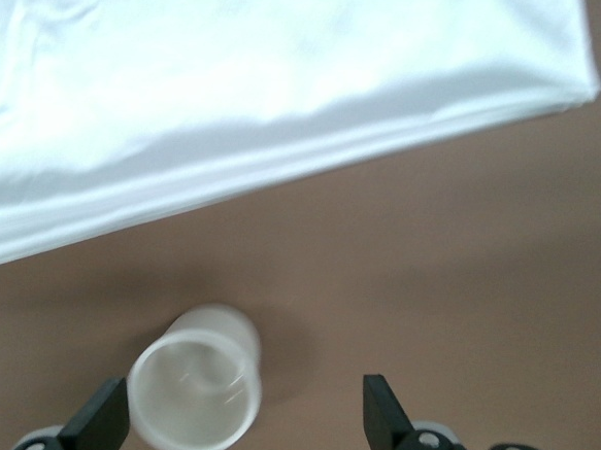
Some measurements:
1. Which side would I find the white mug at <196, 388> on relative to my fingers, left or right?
left
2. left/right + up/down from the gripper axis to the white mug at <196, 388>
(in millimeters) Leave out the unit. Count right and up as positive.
(-56, -97)
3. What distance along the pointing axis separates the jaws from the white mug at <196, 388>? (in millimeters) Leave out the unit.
180
